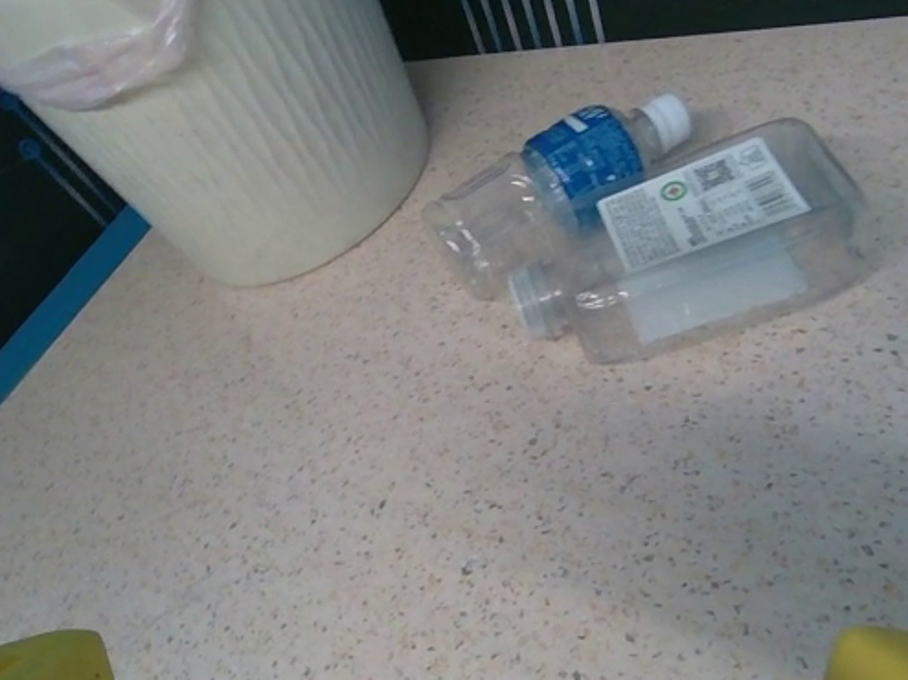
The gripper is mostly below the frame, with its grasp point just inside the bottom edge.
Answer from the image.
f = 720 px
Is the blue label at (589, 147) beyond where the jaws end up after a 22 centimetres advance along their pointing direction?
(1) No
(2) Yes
2
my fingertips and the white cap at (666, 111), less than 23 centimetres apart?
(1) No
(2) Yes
1
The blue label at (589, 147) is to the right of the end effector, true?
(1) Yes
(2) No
1
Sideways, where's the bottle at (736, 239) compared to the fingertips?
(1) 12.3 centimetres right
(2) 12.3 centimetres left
1
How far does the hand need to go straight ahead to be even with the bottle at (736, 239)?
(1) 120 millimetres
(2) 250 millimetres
2
